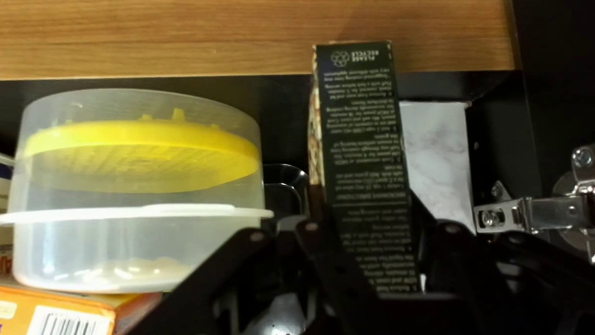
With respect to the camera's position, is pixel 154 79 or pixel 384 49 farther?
pixel 154 79

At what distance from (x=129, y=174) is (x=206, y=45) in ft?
0.27

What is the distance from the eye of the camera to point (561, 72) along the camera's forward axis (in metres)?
0.16

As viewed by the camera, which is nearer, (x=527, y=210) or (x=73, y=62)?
(x=527, y=210)

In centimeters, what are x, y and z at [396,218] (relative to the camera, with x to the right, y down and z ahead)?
(3.9, 2.0, 14.3)

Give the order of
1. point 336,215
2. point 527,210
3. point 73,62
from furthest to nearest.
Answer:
point 73,62 > point 527,210 > point 336,215

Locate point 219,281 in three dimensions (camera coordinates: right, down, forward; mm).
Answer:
(-21, 30, 96)

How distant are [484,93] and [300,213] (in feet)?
0.83

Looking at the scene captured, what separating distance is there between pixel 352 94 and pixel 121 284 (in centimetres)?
15.3

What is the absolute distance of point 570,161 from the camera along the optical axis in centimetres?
15.7

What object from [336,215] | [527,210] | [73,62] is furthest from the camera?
[73,62]

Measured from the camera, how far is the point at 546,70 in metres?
0.17

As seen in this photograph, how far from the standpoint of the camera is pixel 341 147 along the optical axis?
150 mm

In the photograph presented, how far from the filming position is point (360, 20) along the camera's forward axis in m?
0.20

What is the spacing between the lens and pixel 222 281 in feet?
0.31

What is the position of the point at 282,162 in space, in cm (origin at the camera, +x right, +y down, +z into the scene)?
(-1.7, -0.5, 41.8)

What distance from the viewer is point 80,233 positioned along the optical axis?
184mm

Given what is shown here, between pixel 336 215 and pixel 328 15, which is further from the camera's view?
pixel 328 15

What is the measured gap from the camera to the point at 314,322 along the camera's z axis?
87mm

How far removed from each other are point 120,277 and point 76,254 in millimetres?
24

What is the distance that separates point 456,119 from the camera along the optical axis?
0.23 m

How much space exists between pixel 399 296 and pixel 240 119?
0.566ft

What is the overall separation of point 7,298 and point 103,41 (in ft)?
0.51
